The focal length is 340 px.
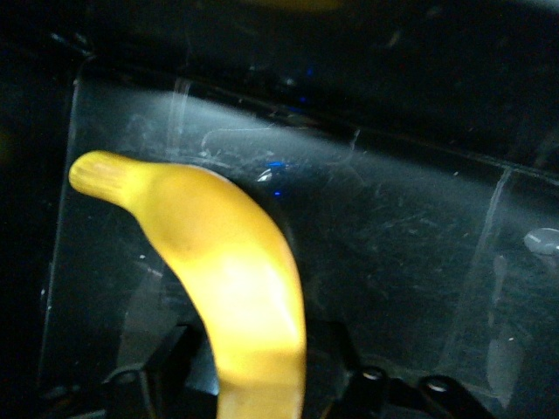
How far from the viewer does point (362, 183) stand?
139mm

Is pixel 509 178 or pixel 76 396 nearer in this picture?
pixel 76 396

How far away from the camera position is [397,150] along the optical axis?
135 mm

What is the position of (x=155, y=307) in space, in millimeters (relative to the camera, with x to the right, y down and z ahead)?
(-57, 43, 153)

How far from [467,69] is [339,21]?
32 mm

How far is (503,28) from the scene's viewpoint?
61 millimetres

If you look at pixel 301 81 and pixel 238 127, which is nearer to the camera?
pixel 301 81

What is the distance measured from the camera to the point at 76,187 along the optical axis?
0.431ft

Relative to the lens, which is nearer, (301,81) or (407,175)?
(301,81)

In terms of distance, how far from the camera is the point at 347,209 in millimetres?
142

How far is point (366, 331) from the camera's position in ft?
0.503

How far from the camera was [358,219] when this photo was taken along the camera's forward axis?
5.61 inches

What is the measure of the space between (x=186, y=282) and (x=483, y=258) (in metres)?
0.123

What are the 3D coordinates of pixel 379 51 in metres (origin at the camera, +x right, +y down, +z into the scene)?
(0.023, -0.039, 0.081)

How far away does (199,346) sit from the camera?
157 mm

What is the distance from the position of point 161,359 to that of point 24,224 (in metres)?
0.073

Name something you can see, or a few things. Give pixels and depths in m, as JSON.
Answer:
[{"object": "glossy box floor", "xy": [410, 244], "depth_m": 0.144}, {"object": "yellow banana", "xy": [227, 280], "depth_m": 0.113}]
